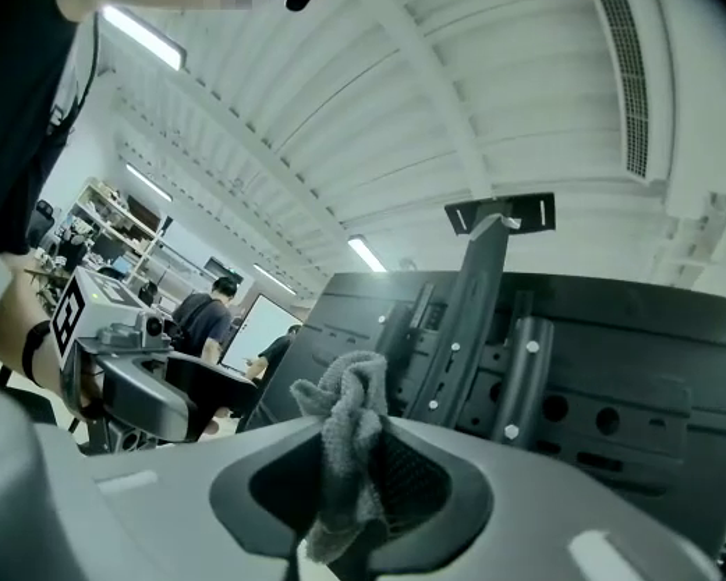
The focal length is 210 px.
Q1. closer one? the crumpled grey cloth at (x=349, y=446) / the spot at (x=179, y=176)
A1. the crumpled grey cloth at (x=349, y=446)

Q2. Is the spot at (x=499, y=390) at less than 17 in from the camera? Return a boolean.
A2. true

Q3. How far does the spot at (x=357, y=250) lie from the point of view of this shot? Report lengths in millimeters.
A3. 2121 mm

